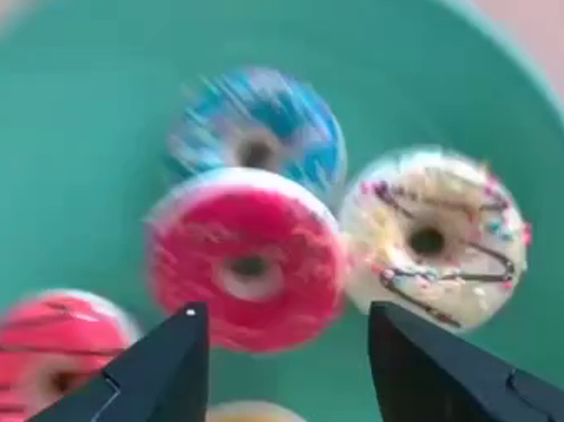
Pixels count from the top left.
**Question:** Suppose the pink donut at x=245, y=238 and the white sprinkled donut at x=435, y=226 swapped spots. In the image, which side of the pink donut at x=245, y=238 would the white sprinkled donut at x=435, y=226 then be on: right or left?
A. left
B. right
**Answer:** A.

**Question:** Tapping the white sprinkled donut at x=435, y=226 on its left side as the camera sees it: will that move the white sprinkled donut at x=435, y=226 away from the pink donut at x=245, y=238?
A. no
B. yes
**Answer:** B.

